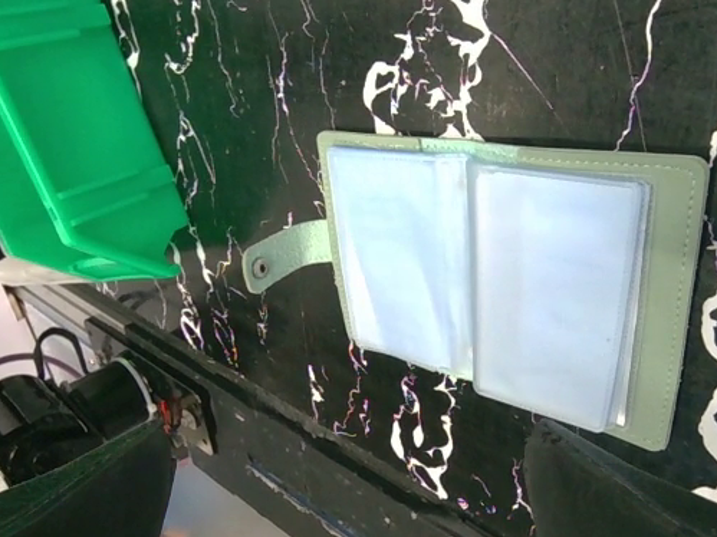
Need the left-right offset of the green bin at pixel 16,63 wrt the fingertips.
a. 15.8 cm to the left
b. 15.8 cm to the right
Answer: a.
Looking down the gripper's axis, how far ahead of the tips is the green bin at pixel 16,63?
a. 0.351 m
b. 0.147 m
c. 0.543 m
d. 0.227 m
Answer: d.
